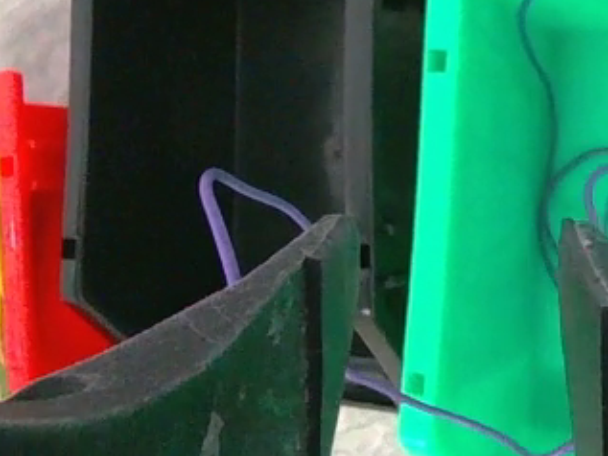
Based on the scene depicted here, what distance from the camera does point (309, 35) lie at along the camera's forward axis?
1.106 feet

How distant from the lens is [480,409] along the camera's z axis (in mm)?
253

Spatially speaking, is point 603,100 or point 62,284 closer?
point 603,100

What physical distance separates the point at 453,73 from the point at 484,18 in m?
0.023

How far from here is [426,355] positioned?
0.228 meters

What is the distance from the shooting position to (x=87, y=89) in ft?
0.974

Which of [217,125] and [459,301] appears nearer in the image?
[459,301]

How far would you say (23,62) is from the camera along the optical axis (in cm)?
43.3

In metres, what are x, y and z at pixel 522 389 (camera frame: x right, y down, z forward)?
(0.074, 0.055, 0.281)

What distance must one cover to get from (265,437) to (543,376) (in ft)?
0.690

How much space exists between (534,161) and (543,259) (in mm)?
37

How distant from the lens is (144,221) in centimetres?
32.0

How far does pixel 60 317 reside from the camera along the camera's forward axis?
1.073 feet

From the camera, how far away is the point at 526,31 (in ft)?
0.790

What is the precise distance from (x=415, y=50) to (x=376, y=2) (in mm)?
27

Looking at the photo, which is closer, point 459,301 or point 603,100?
point 459,301

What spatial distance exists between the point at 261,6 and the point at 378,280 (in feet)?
0.520

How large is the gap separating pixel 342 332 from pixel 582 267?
4.6cm

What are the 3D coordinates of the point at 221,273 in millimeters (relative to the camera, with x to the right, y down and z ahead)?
(-31, 17, 356)

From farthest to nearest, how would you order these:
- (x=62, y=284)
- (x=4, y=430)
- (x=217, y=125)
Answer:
(x=217, y=125) > (x=62, y=284) > (x=4, y=430)

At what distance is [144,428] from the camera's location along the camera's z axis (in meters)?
0.066

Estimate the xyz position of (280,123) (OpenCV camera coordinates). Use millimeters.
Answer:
(-8, -43, 346)

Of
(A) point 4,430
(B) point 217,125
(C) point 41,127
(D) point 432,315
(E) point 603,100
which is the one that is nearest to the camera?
(A) point 4,430
